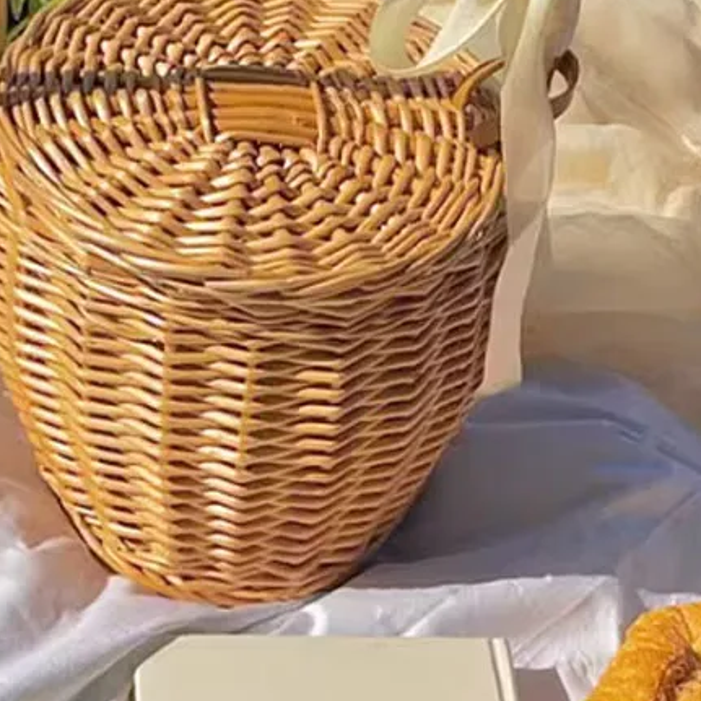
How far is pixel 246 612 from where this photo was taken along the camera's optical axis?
1.12 metres

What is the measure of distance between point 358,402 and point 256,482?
0.24 ft

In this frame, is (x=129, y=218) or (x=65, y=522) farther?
(x=65, y=522)

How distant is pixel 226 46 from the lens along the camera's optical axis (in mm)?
1079

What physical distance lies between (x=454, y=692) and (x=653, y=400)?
302mm

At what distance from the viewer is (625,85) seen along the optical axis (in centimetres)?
130

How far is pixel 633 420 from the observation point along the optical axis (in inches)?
49.8

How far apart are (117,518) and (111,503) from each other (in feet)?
0.03

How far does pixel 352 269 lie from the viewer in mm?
954

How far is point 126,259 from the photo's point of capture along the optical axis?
0.95 m

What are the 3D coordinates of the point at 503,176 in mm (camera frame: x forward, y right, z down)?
(1026, 76, -87)

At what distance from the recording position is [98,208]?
972 millimetres

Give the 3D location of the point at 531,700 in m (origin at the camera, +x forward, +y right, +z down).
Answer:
(1.10, 0.10, 0.18)

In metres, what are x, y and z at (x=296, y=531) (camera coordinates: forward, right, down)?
(1.09, -0.03, 0.09)

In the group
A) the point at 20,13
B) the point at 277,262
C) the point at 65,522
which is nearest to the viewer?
the point at 277,262

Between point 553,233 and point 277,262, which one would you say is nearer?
point 277,262

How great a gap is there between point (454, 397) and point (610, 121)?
0.34m

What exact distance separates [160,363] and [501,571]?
28 centimetres

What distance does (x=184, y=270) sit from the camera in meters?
0.95

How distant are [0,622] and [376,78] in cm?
35

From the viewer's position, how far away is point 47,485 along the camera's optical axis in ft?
3.88

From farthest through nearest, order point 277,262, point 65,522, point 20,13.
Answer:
point 20,13
point 65,522
point 277,262

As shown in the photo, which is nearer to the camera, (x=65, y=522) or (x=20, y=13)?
(x=65, y=522)
